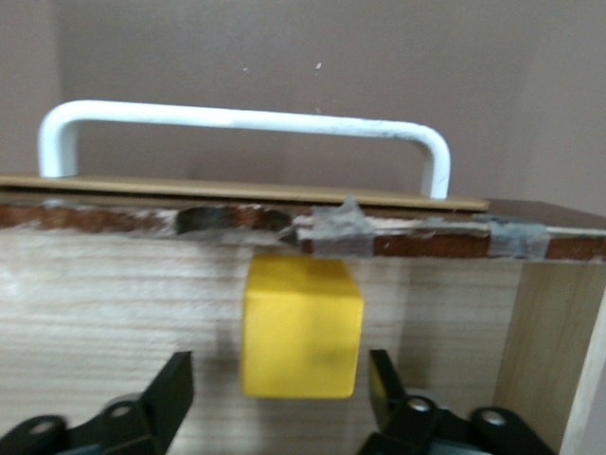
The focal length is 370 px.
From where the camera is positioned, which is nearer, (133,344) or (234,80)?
(133,344)

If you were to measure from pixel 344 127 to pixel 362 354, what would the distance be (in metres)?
0.125

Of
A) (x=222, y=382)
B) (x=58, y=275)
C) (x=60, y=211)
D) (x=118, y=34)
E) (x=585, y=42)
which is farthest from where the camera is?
(x=585, y=42)

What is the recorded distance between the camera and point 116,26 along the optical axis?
0.256m

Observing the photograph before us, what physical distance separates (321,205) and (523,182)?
0.251 metres

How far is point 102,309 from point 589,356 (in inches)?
9.07

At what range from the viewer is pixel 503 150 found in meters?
0.302

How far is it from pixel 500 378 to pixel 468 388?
0.019 m

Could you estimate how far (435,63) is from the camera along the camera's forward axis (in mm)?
279

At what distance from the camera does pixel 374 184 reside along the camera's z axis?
0.301m

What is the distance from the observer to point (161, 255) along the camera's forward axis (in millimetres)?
182

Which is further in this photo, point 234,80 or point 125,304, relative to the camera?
point 234,80

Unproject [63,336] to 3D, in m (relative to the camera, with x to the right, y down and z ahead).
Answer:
(-0.126, 0.056, 0.189)

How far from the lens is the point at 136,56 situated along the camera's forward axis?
10.34 inches

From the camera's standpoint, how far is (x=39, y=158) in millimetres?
275

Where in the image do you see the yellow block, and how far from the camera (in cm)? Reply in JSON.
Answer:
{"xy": [302, 327], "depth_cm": 14.3}

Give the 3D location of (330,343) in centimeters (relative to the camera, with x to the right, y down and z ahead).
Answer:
(1.0, 4.5, 14.5)

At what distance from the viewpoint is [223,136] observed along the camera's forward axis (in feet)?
0.930
